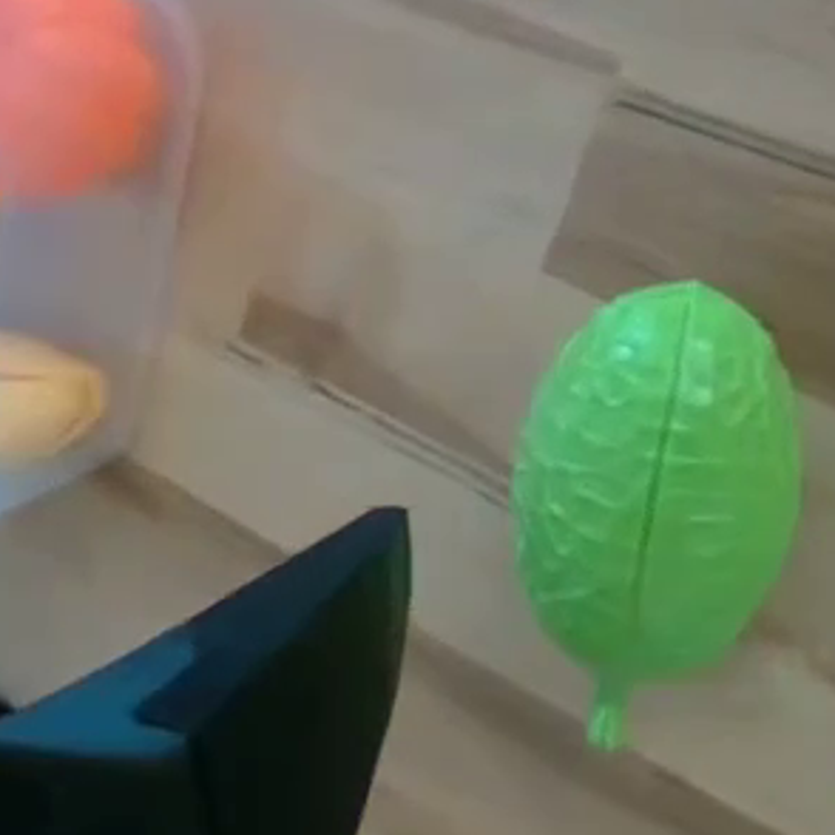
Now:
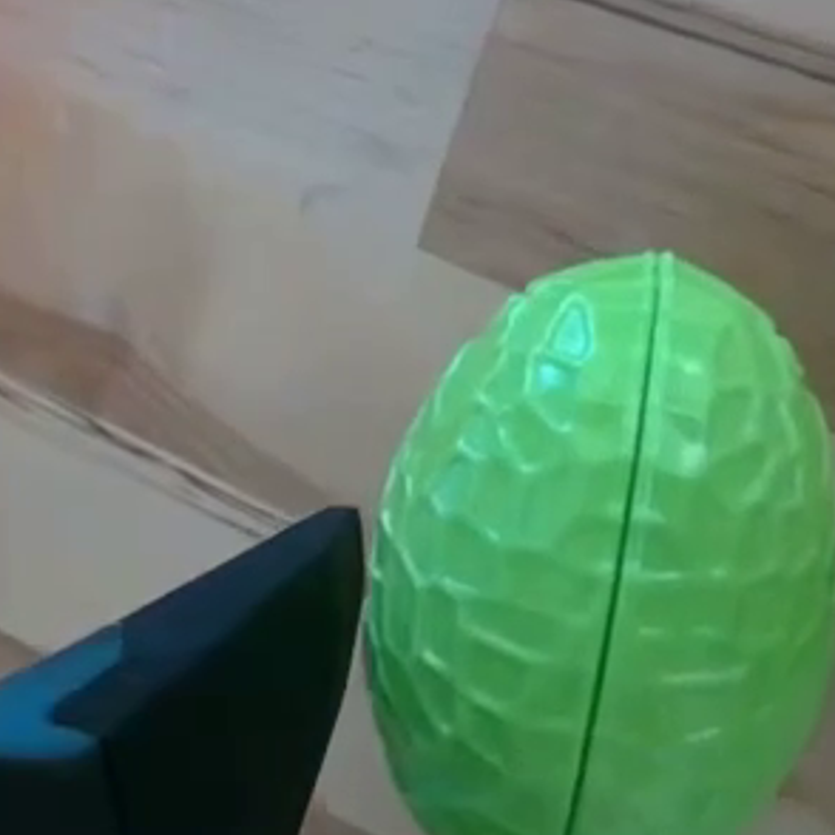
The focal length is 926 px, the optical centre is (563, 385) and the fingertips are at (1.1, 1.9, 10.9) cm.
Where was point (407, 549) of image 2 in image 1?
[539, 446]
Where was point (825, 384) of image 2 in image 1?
[800, 361]
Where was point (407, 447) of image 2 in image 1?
[537, 389]
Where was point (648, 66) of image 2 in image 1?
[695, 158]
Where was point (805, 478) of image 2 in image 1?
[769, 411]
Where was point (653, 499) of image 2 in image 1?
[681, 418]
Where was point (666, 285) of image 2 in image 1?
[692, 300]
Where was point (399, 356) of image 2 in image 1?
[523, 337]
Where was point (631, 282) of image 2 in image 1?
[673, 299]
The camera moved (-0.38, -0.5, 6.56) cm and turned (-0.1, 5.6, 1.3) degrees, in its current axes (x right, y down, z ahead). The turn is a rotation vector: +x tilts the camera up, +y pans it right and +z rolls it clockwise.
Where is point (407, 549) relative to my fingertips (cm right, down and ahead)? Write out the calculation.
Same point in image 1: (539, 446)
Lens distortion: small
Without the rotation = (539, 446) rotated by (0.1, -5.6, -1.3) degrees = (449, 446)
Shift in y = 446 - 549 = -103 px
Pixels from centre = 446 - 385 = 61 px
Depth = (focal length · move down - pixels from centre · move ahead) / shift = (926 · (-0.5) - 61 · 6.56) / (-103) = (-463 - 400.16) / (-103) = -863.16 / (-103) = 8.4 cm
Right of the camera = (x - centre x) · depth / focal length = (407 - 563) · 8.4 / 926 = -1.4 cm
Down from the camera = (y - centre y) · depth / focal length = (549 - 385) · 8.4 / 926 = 1.5 cm
Offset = (right, down, depth) - fingertips = (-1.4, 1.5, 8.4) - (1.1, 1.9, 10.9) = (-2.5, -0.4, -2.5) cm
Is that point where the fingertips would close? maybe
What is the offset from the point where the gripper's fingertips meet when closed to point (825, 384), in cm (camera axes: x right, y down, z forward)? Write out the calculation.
Same point in image 1: (800, 361)
Lens distortion: small
Without the rotation = (800, 361) rotated by (0.1, -5.6, -1.3) degrees = (705, 356)
Shift in x = 705 - 825 = -120 px
Pixels from centre = 705 - 563 = 142 px
Depth = (focal length · move right - pixels from centre · move ahead) / shift = (926 · (-0.38) - 142 · 6.56) / (-120) = (-351.88 - 931.52) / (-120) = -1283.4 / (-120) = 10.7 cm
Right of the camera = (x - centre x) · depth / focal length = (825 - 563) · 10.7 / 926 = 3.0 cm
Down from the camera = (y - centre y) · depth / focal length = (384 - 385) · 10.7 / 926 = 0.0 cm
Offset = (right, down, depth) - fingertips = (3.0, 0.0, 10.7) - (1.1, 1.9, 10.9) = (1.9, -1.9, -0.2) cm
Is that point where the fingertips would close? no
